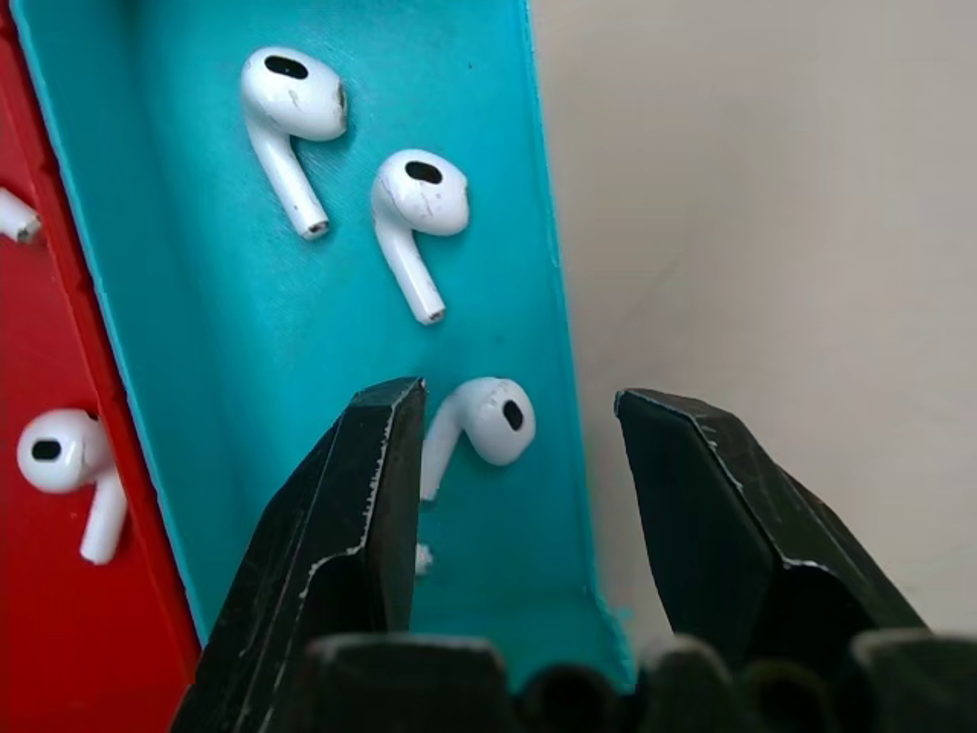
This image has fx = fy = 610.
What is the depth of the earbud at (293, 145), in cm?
10.5
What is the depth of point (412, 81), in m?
0.11
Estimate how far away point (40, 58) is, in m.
0.08
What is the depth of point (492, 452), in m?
0.12
